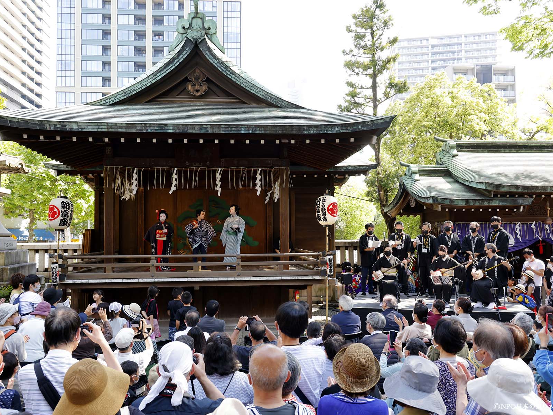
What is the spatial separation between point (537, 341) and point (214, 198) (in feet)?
29.3

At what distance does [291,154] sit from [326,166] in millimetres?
1471

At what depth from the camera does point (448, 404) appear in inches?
127

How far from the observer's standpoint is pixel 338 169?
1417cm

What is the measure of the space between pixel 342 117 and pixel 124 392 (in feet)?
31.0

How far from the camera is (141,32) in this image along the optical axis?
70.1 metres

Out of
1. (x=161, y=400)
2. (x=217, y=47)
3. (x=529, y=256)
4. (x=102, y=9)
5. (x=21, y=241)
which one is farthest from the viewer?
(x=102, y=9)

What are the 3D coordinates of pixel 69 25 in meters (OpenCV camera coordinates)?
(-32.00, -28.15, 68.65)

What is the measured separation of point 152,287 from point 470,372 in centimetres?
610

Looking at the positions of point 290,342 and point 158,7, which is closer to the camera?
point 290,342

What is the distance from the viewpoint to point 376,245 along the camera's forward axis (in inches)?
482

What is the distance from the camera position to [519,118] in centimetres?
2465

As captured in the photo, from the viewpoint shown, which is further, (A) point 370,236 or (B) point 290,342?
(A) point 370,236

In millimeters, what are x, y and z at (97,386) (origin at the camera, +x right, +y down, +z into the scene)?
(-977, 976, 2419)

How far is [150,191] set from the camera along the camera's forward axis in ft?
41.3

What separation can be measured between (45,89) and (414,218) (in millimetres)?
69206

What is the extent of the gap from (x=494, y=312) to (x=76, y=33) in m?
74.0

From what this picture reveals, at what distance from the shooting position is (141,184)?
12.4 m

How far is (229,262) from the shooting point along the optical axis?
11.0 meters

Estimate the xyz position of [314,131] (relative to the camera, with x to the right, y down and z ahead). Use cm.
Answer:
(85, -173, 1007)

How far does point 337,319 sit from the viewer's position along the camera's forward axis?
5655 mm

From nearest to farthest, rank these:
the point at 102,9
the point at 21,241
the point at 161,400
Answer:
the point at 161,400 → the point at 21,241 → the point at 102,9

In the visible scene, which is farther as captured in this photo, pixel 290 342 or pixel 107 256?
pixel 107 256
